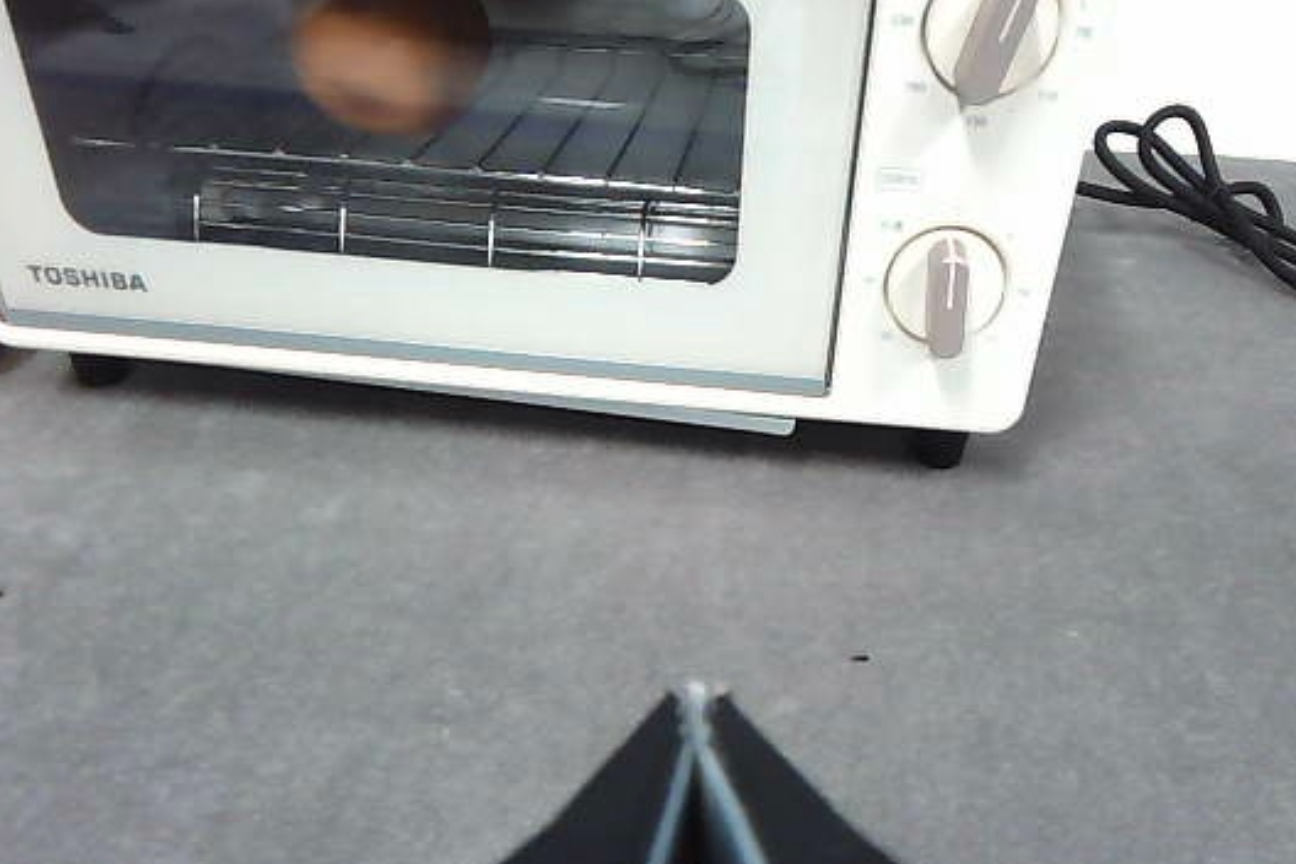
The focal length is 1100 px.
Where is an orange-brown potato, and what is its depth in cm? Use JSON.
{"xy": [393, 52], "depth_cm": 32.4}
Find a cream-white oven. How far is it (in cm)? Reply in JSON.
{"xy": [703, 170], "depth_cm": 33.3}
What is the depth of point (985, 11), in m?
0.291
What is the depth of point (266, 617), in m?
0.315
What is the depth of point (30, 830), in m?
0.251
